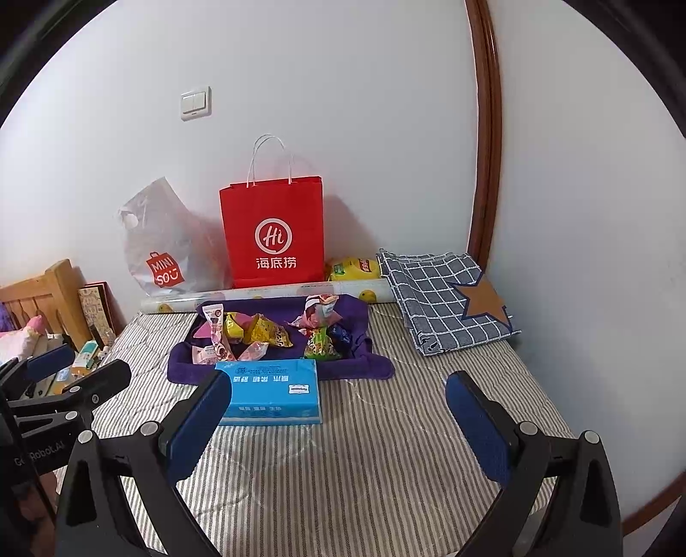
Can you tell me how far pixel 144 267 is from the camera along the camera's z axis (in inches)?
20.66

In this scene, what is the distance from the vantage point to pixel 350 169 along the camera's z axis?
0.621 metres

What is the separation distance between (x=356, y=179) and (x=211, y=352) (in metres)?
0.532

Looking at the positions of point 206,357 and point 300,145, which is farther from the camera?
point 300,145

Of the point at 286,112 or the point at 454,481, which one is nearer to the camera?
the point at 454,481

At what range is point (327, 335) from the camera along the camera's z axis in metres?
0.411

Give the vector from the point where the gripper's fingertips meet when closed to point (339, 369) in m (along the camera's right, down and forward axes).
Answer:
(0.000, 0.075, 0.278)

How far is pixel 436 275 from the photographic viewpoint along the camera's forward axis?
0.626 m

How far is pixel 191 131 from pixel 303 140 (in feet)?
1.014

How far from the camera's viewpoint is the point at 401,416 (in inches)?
13.91

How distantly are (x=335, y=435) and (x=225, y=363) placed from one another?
0.626 feet

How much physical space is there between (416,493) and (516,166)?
73.3 cm

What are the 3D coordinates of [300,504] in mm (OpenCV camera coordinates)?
(-45, 241, 237)

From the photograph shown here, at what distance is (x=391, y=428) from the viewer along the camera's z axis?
33.5 centimetres

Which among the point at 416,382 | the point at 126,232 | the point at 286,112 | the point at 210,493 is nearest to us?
the point at 210,493

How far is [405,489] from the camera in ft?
0.828

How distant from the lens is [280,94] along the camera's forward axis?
0.500 metres

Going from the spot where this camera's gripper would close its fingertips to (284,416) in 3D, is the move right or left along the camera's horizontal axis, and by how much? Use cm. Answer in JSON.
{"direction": "left", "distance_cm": 7.3}

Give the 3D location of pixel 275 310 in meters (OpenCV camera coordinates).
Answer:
(-0.140, 0.027, 0.567)

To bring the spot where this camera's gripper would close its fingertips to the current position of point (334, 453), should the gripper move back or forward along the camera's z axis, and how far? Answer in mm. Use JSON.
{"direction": "forward", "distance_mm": 172}

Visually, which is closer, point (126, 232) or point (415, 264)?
point (126, 232)

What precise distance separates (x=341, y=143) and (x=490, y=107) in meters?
0.450

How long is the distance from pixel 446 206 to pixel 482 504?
2.360 ft

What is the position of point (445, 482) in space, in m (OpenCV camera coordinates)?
(0.135, 0.232, 0.253)

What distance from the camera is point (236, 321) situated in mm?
457

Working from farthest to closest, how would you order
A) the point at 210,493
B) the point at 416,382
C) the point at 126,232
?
the point at 126,232 → the point at 416,382 → the point at 210,493

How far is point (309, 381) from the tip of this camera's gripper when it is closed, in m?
0.227
